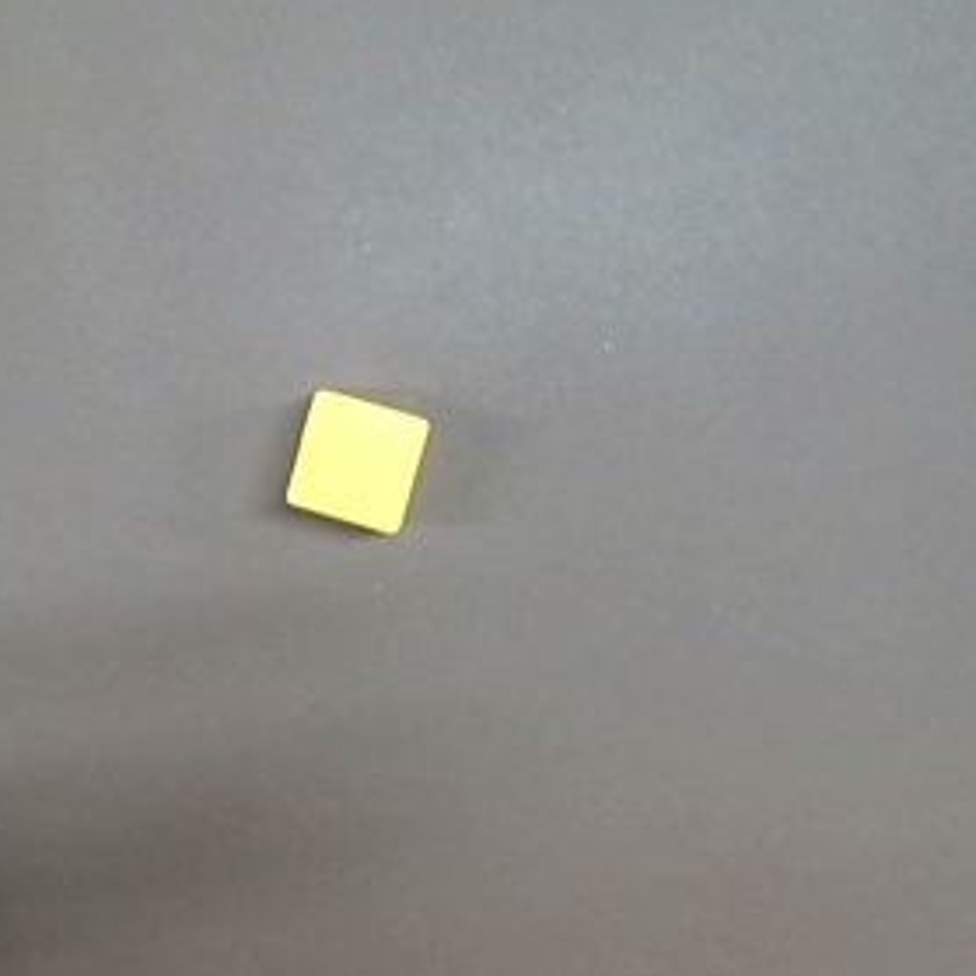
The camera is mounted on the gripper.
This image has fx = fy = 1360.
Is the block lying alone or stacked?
Lying alone
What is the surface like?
Plain, smooth and grey
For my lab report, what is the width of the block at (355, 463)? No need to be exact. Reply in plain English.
Width-wise, the block at (355, 463) comes in at 0.05 metres.
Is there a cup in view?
No
